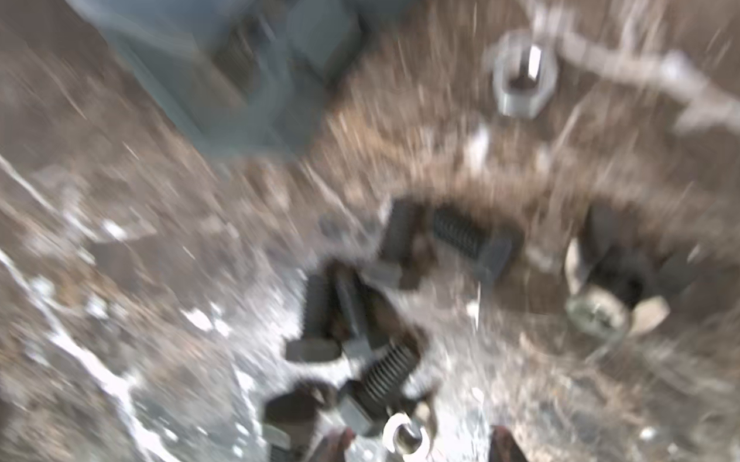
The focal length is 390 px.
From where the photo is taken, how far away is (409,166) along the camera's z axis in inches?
6.27

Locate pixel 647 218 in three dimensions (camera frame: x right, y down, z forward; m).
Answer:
(0.099, -0.004, 0.129)

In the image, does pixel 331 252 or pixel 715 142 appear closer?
pixel 715 142

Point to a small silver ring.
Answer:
(406, 438)

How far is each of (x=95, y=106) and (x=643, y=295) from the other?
258 mm

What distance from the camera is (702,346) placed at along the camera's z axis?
0.407 ft

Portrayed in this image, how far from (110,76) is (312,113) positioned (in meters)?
0.124

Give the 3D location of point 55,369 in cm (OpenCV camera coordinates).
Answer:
(-16.7, 7.0, 23.3)

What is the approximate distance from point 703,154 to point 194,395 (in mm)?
235

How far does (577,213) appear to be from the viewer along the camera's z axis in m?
0.137

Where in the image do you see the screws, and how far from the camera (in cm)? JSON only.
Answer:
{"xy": [383, 375], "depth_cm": 15.2}

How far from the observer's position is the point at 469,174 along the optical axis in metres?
0.151

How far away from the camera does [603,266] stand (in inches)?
4.94

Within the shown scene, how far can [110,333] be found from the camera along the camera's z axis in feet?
0.717

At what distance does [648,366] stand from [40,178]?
0.300 meters

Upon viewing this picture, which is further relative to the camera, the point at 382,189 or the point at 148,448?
the point at 148,448

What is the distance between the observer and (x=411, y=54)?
15.7 centimetres

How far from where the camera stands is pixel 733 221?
0.392ft

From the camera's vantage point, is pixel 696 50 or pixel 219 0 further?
pixel 219 0
